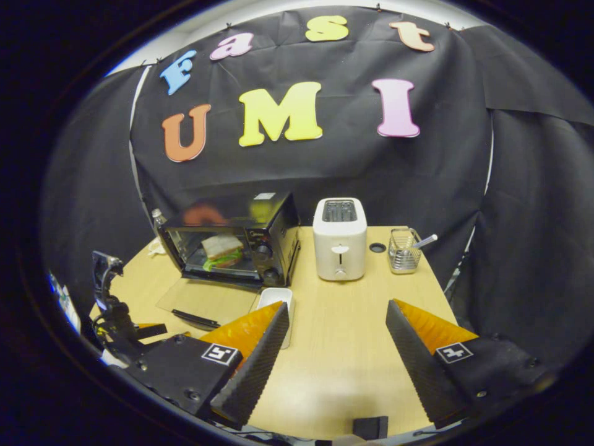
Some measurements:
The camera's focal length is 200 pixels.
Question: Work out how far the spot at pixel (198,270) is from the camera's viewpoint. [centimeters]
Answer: 50.0

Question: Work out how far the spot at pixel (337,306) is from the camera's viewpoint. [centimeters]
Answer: 38.9

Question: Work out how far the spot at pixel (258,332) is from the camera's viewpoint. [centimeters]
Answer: 9.9

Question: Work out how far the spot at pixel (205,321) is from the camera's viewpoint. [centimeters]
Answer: 36.0

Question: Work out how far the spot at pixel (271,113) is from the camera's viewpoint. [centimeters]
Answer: 66.6

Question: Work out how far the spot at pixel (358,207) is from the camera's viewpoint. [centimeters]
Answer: 47.6

